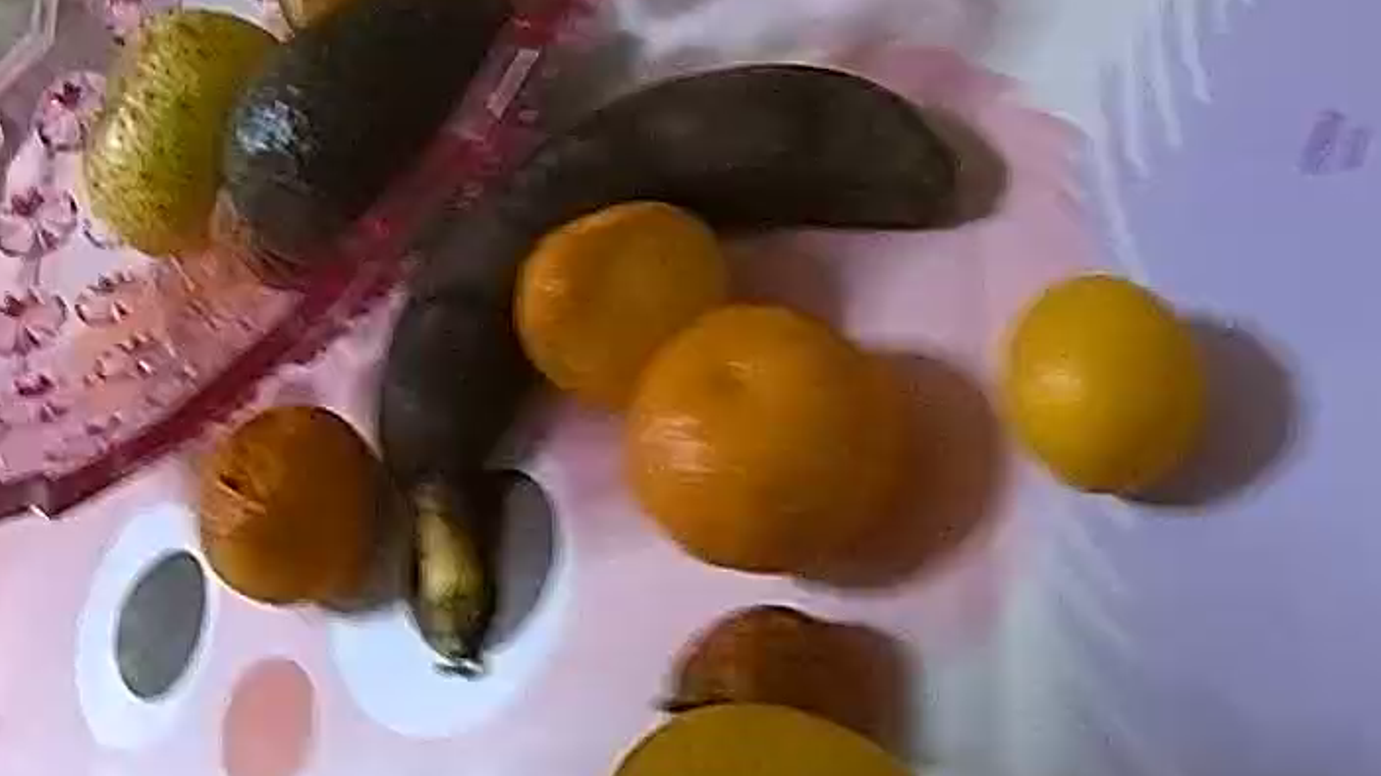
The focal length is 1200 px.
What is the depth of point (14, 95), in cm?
32.8
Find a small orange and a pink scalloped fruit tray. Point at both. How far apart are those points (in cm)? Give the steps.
Small orange: pixel (607, 287), depth ≈ 21.0 cm
Pink scalloped fruit tray: pixel (73, 358), depth ≈ 29.5 cm
Difference in the image plane ≈ 16.7 cm
Depth difference = 29.5 − 21.0 = 8.5 cm
Straight-line distance = √(difference in the image plane² + depth difference²) = √(16.7² + 8.5²) = 18.7 cm
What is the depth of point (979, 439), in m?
0.207
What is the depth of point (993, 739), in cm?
19.0
